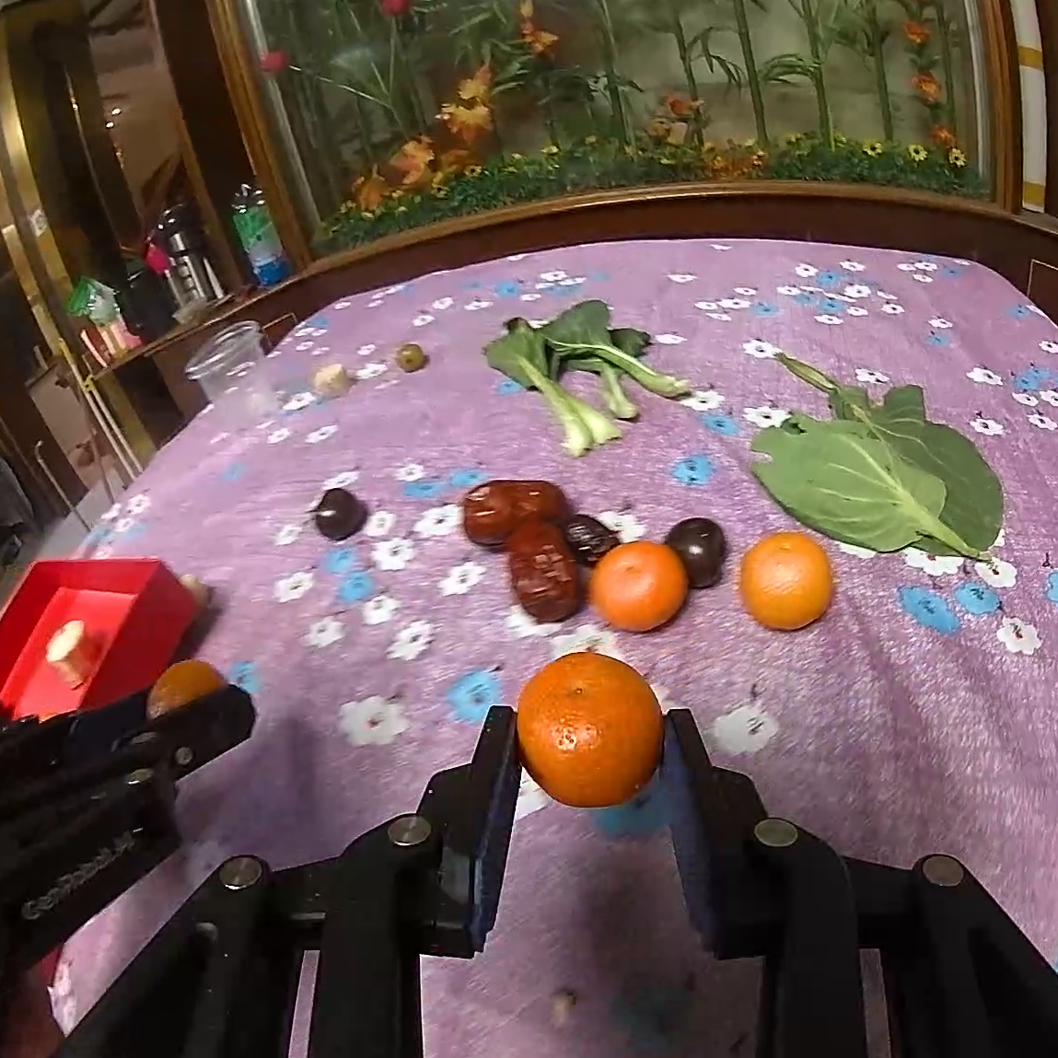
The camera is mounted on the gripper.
Q1. If the image's left-right axis were kept as is, which side of the broad green leaf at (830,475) would the red date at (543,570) be on: left or right?
A1. Left.

Q2. Once the picture is given a quarter turn to the right, is the red date positioned lower or higher than the broad green leaf?
A2. Higher.

